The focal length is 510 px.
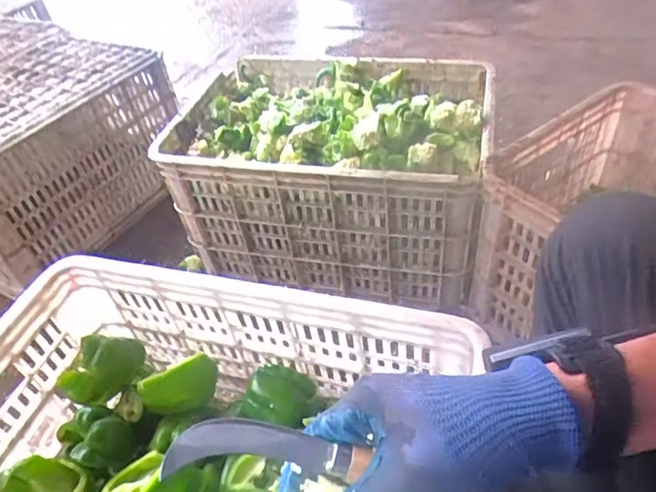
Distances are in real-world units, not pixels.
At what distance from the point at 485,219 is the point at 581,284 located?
0.27 meters

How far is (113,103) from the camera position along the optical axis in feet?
3.42

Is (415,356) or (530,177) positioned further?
(530,177)

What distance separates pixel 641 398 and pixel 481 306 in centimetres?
49.0

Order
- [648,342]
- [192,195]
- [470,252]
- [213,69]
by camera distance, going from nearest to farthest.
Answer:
[648,342], [470,252], [192,195], [213,69]

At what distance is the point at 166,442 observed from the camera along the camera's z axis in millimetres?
606

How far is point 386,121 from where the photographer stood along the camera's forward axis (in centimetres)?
73.2

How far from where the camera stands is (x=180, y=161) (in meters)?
0.78

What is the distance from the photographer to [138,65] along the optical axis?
3.556 feet

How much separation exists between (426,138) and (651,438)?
0.49 meters

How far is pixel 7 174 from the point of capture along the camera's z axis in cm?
89.8

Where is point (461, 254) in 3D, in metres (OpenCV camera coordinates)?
(0.193, 0.013, 0.742)

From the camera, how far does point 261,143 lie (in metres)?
0.82

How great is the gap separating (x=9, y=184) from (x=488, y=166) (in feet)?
2.64

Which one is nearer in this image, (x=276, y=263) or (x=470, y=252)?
(x=470, y=252)

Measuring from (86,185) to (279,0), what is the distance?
1058 mm

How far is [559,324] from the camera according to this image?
1.461ft

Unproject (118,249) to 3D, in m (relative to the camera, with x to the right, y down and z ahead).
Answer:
(-0.418, 0.007, 1.024)

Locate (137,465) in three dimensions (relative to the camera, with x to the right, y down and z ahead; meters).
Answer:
(-0.209, 0.242, 0.565)

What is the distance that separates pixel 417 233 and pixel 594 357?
0.45m

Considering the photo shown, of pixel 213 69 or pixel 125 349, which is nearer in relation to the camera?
pixel 125 349

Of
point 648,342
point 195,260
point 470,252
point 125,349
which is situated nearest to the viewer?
point 648,342

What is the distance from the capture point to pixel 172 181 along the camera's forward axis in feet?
2.66
